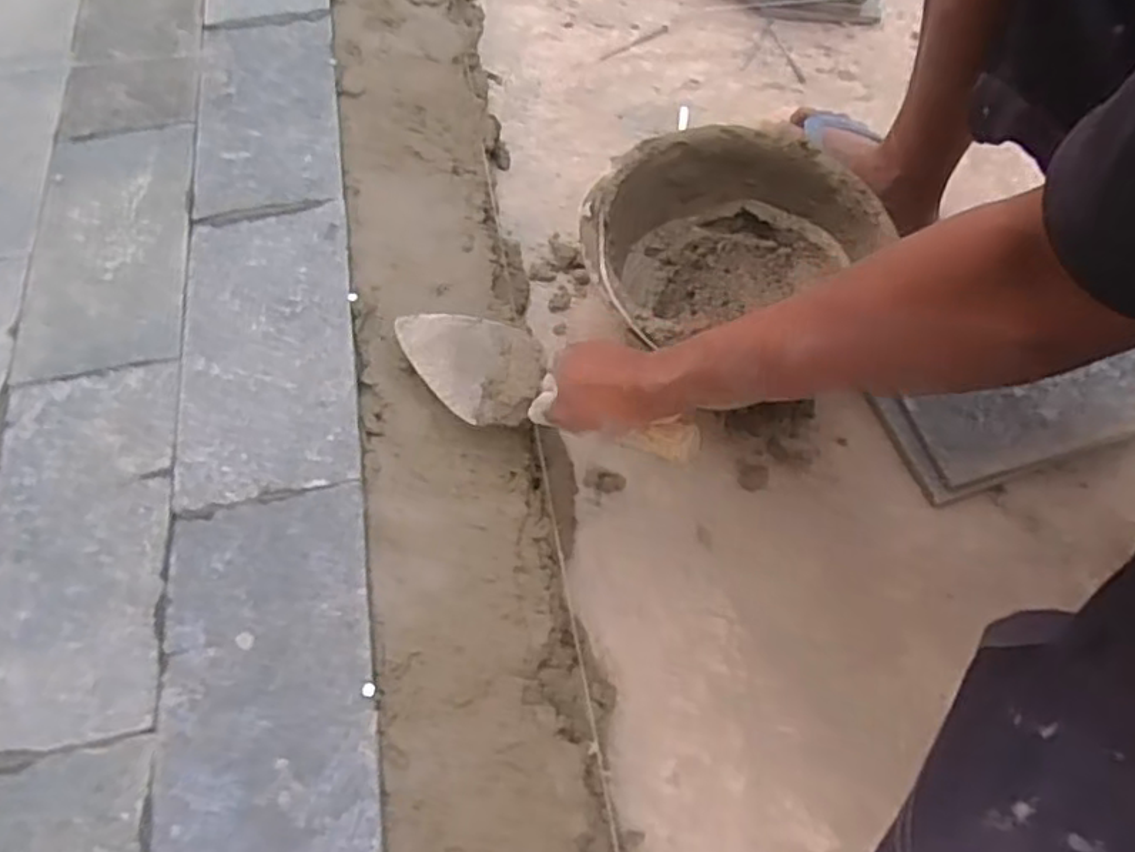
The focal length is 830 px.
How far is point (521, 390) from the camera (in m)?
0.635
